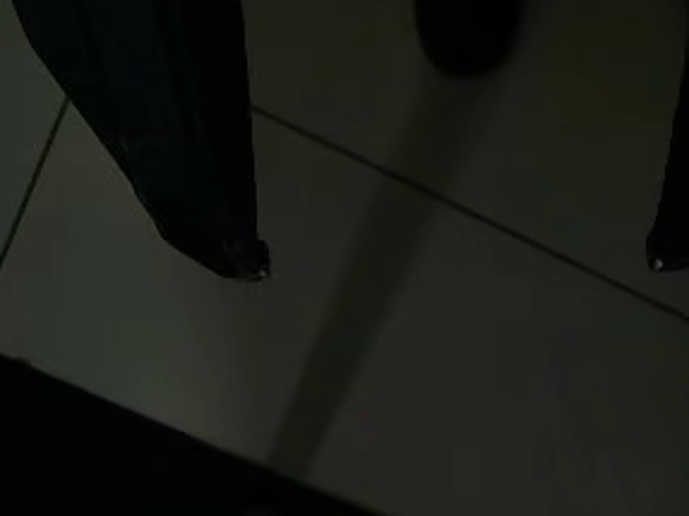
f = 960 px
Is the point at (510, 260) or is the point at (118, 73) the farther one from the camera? The point at (510, 260).
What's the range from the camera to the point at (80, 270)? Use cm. 69.5 centimeters.
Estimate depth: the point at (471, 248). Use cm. 69.3 centimeters.
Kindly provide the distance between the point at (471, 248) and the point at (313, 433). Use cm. 17.9 centimeters.
